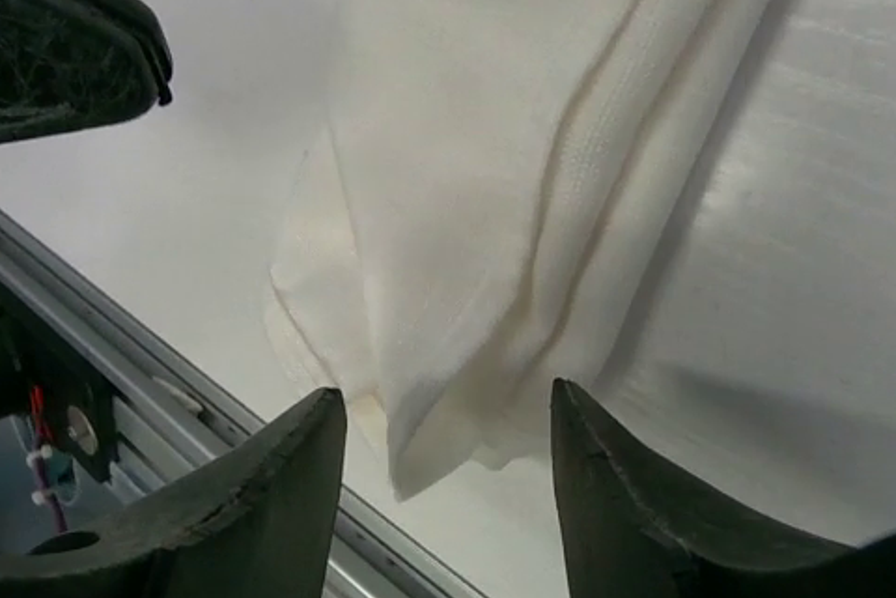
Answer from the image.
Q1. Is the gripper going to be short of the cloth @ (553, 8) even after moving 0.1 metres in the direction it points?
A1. No

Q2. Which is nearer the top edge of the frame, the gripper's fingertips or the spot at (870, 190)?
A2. The spot at (870, 190)

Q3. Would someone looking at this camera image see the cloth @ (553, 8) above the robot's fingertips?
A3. Yes

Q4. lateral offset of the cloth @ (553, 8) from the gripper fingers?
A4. Right 21 millimetres

